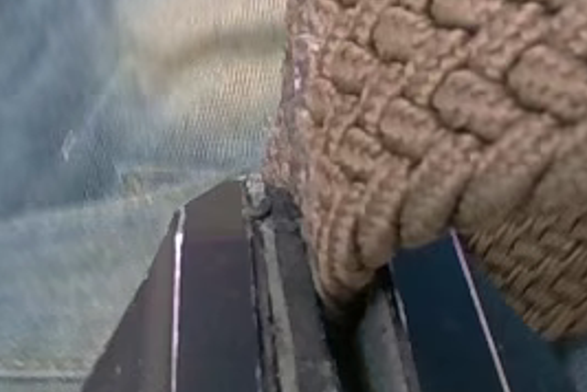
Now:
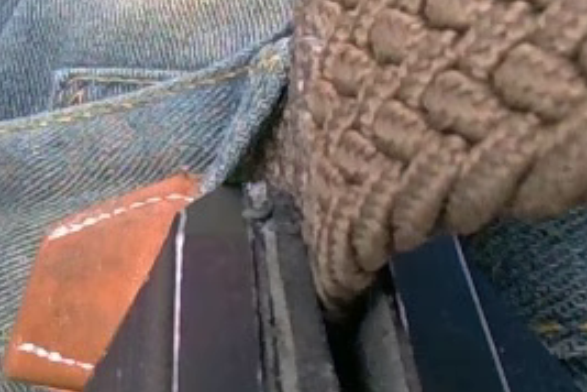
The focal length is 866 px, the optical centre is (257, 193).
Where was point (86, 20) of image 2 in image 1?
[142, 129]
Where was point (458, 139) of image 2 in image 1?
moved
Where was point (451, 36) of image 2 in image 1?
moved
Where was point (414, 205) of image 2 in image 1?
moved
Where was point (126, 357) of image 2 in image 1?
on the gripper
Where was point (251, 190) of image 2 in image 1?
on the gripper
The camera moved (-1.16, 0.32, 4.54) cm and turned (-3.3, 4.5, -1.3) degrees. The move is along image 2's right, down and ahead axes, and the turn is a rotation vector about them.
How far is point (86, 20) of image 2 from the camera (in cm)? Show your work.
Match in image 1: (142, 129)
Lens distortion: small
Corrected for the turn = (142, 129) rotated by (3.3, -4.5, 1.3) degrees = (73, 74)
Parallax in y = 74 - 20 = 54 px
Pixels from centre = 74 - 193 = -119 px
Depth = (focal length * move down - pixels from centre * move ahead) / parallax = (866 * 0.32 - (-119) * 4.54) / 54 = (277.12 - (-540.26)) / 54 = 817.38 / 54 = 15.1 cm
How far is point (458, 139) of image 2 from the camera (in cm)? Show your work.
Match in image 1: it moved, so can't triangulate
Depth by eye ~ 6.2 cm
